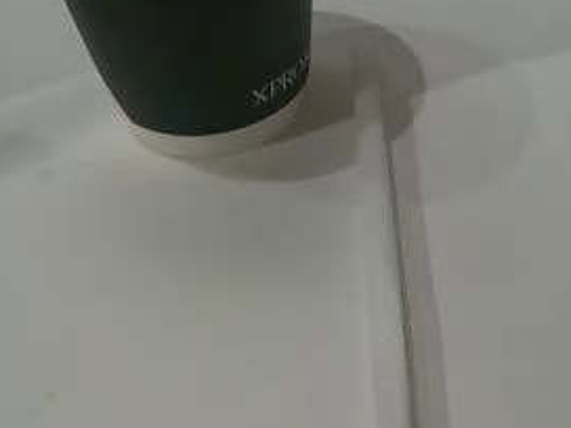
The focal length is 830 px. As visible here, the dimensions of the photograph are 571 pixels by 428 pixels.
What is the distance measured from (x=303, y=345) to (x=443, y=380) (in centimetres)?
3.7

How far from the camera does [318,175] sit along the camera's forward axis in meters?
0.256

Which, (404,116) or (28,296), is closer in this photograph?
(28,296)

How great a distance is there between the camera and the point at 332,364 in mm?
205

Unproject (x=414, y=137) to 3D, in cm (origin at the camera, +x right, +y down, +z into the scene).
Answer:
(4.1, -2.4, 26.4)

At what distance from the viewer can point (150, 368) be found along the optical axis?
0.689 ft

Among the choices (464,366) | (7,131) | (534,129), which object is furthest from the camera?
(7,131)

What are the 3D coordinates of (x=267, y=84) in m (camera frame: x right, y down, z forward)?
(-0.005, -0.037, 0.248)

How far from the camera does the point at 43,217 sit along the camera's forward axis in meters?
0.255

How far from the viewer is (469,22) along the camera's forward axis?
0.307m

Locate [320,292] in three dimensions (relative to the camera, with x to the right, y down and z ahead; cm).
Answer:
(1.0, 2.1, 22.2)

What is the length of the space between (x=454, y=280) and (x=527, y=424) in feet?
0.157

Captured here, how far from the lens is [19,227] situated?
25.2 centimetres

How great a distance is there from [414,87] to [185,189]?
8.6 cm

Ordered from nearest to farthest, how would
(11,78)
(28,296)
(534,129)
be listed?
(28,296) < (534,129) < (11,78)

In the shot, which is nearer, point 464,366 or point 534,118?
point 464,366

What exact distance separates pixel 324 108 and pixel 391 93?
0.024 metres

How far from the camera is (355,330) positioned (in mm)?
212

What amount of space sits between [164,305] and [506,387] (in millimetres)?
93

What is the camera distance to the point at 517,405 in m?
0.192

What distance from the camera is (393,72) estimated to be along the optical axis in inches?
11.41

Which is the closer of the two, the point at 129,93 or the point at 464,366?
the point at 464,366

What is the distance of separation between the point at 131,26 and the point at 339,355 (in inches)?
4.04
